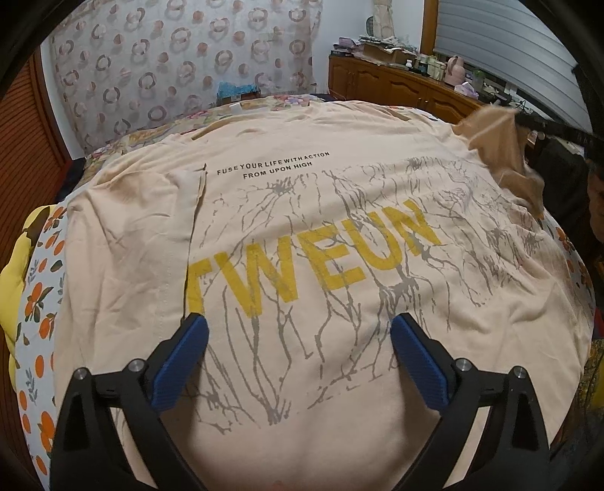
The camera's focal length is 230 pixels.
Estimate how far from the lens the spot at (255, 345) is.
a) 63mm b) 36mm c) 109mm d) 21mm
c)
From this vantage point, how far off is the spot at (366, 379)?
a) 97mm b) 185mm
a)
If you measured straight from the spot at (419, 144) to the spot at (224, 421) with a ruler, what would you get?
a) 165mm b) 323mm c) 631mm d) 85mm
b)
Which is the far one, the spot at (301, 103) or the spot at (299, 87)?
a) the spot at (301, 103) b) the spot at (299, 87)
b)
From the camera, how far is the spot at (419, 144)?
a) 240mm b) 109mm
a)
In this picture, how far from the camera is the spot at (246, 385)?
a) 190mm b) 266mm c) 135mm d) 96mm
d)
